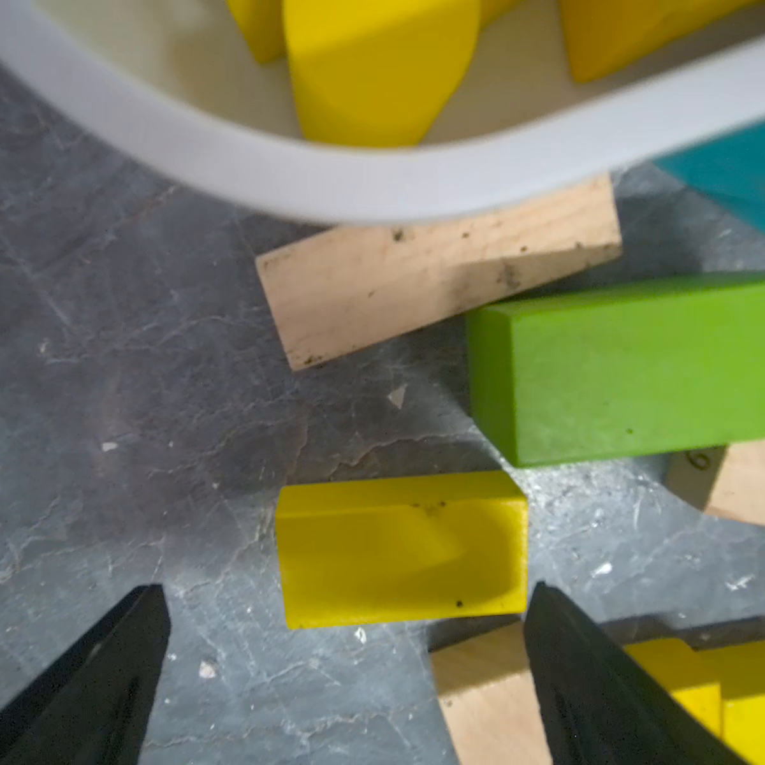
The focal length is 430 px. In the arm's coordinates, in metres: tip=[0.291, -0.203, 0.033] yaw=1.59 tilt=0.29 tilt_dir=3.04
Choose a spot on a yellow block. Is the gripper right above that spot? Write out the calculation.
Yellow block: at (394, 548)
Where the gripper would land: (341, 595)
Offset right in the image ≈ 0.012 m
Offset up in the image ≈ 0.011 m
Image right, in the arm's axes = (cos(yaw), sin(yaw)) = (cos(1.59), sin(1.59)) = (-0.019, 1.000)
Image up, in the arm's axes = (-sin(yaw), cos(yaw)) = (-1.000, -0.019)
Move = offset right · image right + offset up · image up = 0.012 · (-0.019, 1.000) + 0.011 · (-1.000, -0.019) = (-0.011, 0.012) m
New position = tip + move = (0.291, -0.203) + (-0.011, 0.012) = (0.280, -0.191) m
Distance to move = √((-0.011)² + 0.012²) = 0.016 m
Lined up (within 0.02 m)? 0.016 < 0.02, so yes
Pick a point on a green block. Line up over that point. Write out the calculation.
Green block: at (687, 362)
Where the gripper would land: (341, 595)
Offset right in the image ≈ 0.063 m
Offset up in the image ≈ 0.054 m
Image right, in the arm's axes = (cos(yaw), sin(yaw)) = (cos(1.59), sin(1.59)) = (-0.019, 1.000)
Image up, in the arm's axes = (-sin(yaw), cos(yaw)) = (-1.000, -0.019)
Move = offset right · image right + offset up · image up = 0.063 · (-0.019, 1.000) + 0.054 · (-1.000, -0.019) = (-0.055, 0.062) m
New position = tip + move = (0.291, -0.203) + (-0.055, 0.062) = (0.236, -0.141) m
Distance to move = √((-0.055)² + 0.062²) = 0.083 m
Lined up already (within 0.02 m)? 0.083 ≥ 0.02, so no
